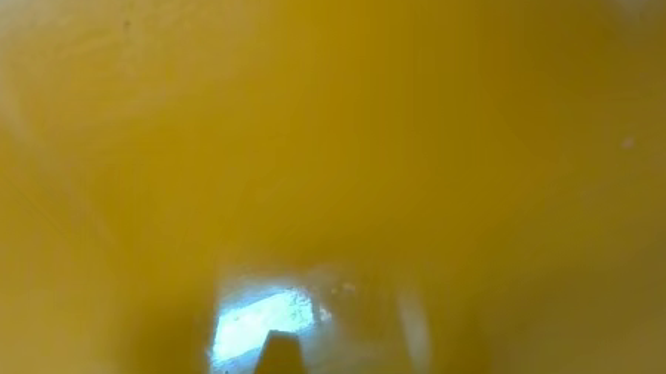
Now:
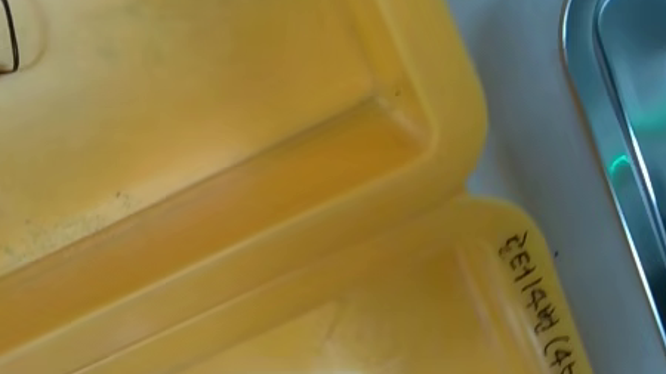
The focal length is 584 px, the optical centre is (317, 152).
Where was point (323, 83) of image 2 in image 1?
out of view
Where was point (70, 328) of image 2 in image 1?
out of view
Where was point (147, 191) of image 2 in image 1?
out of view
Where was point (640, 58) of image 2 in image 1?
out of view
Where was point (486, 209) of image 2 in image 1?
out of view
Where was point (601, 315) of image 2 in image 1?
out of view
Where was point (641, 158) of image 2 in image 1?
out of view
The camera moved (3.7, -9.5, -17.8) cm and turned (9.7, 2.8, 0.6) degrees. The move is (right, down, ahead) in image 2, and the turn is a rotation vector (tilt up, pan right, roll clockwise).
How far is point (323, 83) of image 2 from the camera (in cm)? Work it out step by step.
Same point in image 1: out of view, so can't triangulate
Estimated depth ≈ 22.1 cm
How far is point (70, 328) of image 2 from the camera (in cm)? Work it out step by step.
Same point in image 1: out of view, so can't triangulate
Estimated depth ≈ 17.1 cm
